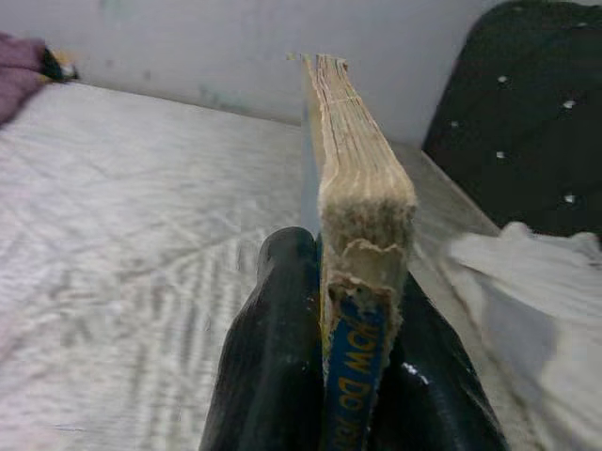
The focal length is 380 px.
Input: Give me the range from the camera to the spot at [61, 226]. I need it in centimetres. Answer in a sentence.
Output: The spot at [61, 226] appears at a camera distance of 65.0 cm.
Input: whats closer to the camera the spot at [555, 379] or the spot at [67, 87]
Answer in a sentence.
Output: Of the two, the spot at [555, 379] and the spot at [67, 87], the one nearest the camera is the spot at [555, 379].
Input: Please report the distance between the lens and the spot at [505, 339]. I need it in centimetres. Answer in a sentence.
Output: Measured from the camera, the spot at [505, 339] is 59.7 cm away.
Input: Could you check which is nearer to the camera, the spot at [450, 206] or the spot at [348, 124]? Answer in a sentence.
Output: Between the spot at [348, 124] and the spot at [450, 206], the nearer to the camera turns out to be the spot at [348, 124].
Input: please estimate depth for the spot at [273, 207]
I need it in centimetres. Answer in a sentence.
Output: The spot at [273, 207] has a depth from the camera of 86.9 cm.
